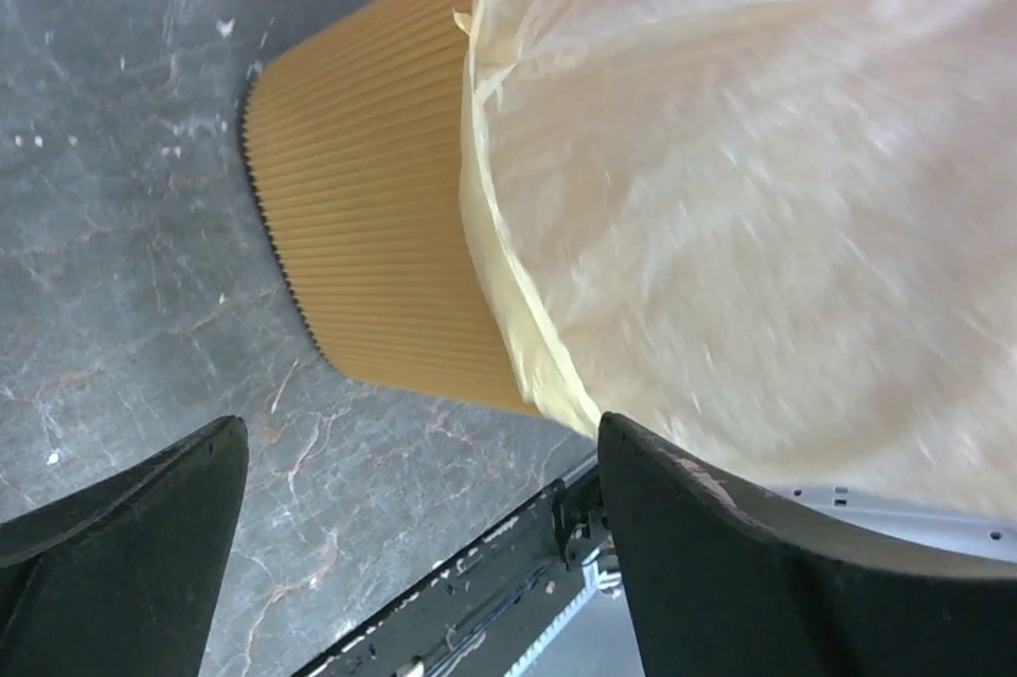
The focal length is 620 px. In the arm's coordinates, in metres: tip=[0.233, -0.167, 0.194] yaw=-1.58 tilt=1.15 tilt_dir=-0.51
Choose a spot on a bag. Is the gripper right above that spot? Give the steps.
Bag: pixel (744, 216)
Where the gripper would land: (113, 406)
Error right in the image ≈ 0.086 m
Error up in the image ≈ 0.059 m
Image right, in the arm's axes = (cos(yaw), sin(yaw)) = (cos(-1.58), sin(-1.58)) = (-0.009, -1.000)
Image up, in the arm's axes = (-sin(yaw), cos(yaw)) = (1.000, -0.009)
Move = error right × image right + error up × image up = 0.086 × (-0.009, -1.000) + 0.059 × (1.000, -0.009) = (0.058, -0.087) m
New position = tip + move = (0.233, -0.167) + (0.058, -0.087) = (0.291, -0.254) m
Distance to move = √(0.058² + (-0.087)²) = 0.105 m
Lined up (within 0.02 m)? 0.105 ≥ 0.02, so no
